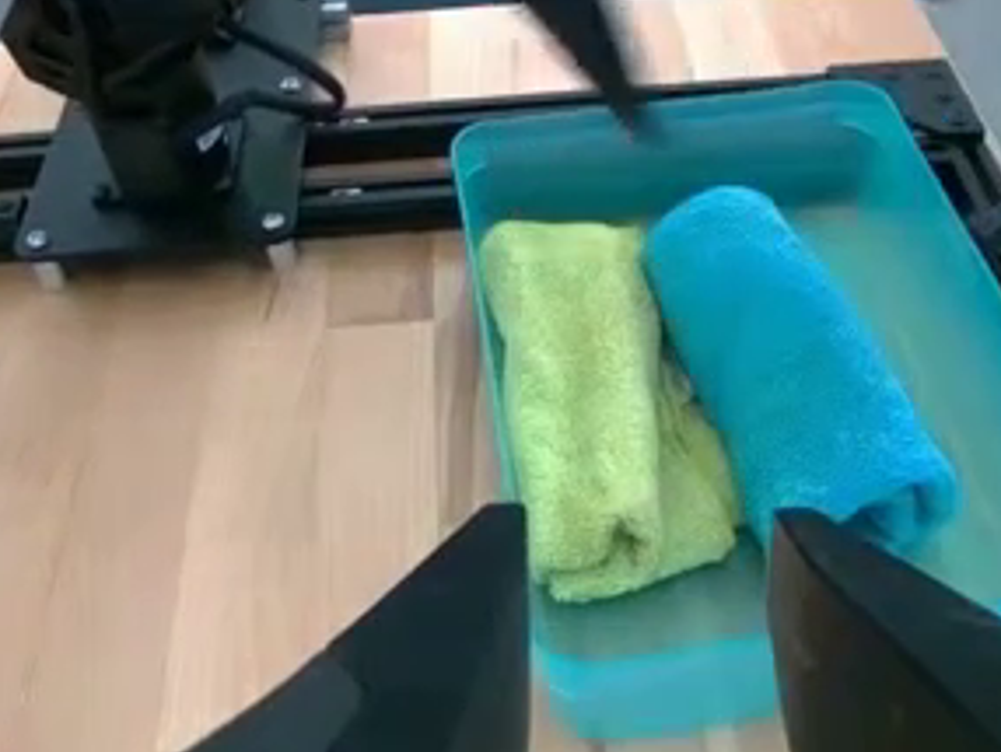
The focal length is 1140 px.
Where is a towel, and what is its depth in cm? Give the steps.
Location: (838, 456)
Edge pixels: (716, 424), (869, 332)
Size in pixels = √((869 - 716)² + (424 - 332)²) = 179 px
Real size ≈ 6.3 cm
Distance = focal length · real size / size in pixels = 1140 · 6.3 / 179 = 40.1 cm
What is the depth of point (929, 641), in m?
0.077
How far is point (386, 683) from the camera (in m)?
0.072
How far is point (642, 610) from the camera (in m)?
0.401
